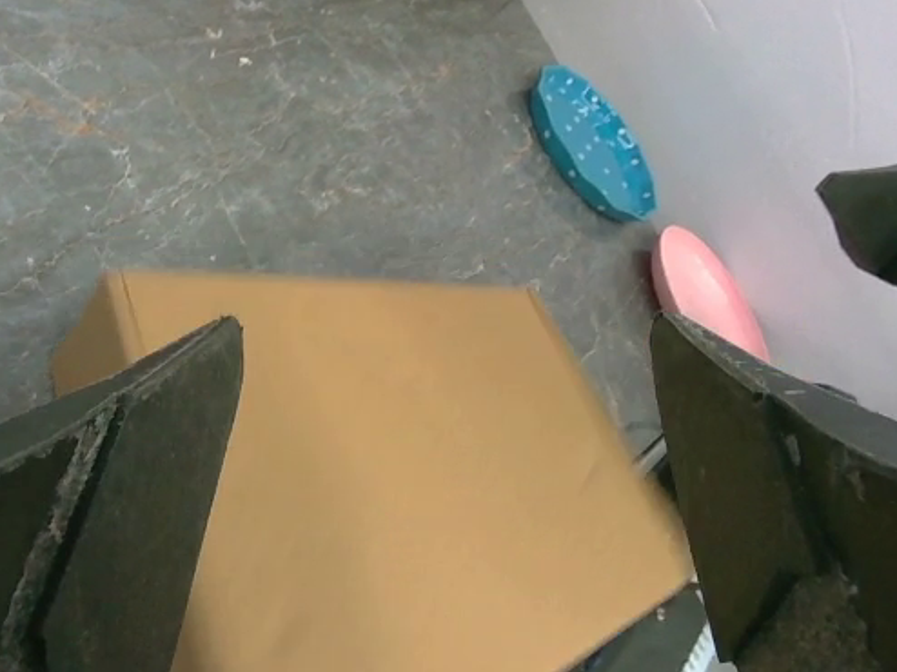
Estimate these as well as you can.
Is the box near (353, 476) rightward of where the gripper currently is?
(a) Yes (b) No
b
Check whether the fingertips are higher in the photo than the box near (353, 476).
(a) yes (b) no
a
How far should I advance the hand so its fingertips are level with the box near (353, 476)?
2.0 centimeters
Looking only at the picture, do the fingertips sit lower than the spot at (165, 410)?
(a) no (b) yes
a
